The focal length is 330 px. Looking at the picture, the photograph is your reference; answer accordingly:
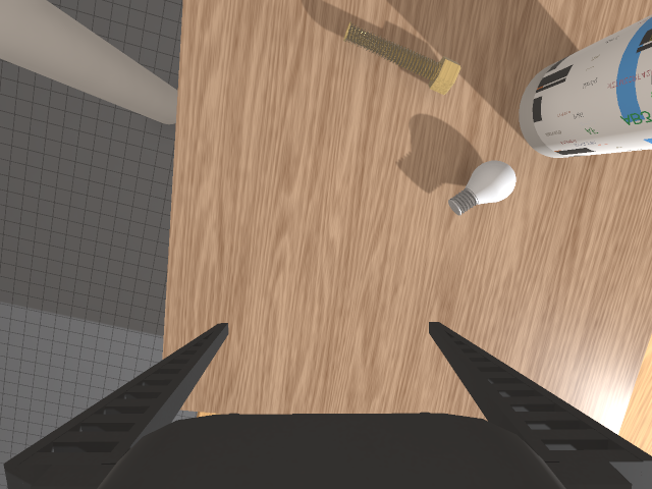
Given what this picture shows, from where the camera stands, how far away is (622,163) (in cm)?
24.5

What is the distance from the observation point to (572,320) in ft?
0.87

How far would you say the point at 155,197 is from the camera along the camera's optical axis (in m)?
0.87

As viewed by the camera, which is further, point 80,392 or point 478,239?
point 80,392

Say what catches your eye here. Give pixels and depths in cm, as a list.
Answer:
- bulb (485, 186): 22.0 cm
- bolt (408, 59): 21.4 cm

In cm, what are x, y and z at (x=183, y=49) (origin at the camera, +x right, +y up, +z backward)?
(-9.3, 12.8, -21.9)

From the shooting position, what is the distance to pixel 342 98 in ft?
0.75

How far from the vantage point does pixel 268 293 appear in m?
0.25

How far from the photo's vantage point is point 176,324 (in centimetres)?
25.3

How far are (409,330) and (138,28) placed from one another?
0.95 m

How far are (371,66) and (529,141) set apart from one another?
4.84 inches

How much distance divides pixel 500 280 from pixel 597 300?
0.08m

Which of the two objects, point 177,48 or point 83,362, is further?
point 83,362

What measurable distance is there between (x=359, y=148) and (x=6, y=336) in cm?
118.6

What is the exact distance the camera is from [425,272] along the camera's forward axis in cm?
25.4

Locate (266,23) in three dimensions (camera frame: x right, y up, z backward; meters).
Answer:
(-0.039, 0.144, -0.219)

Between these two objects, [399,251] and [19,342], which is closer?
[399,251]

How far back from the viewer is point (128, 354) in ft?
3.12
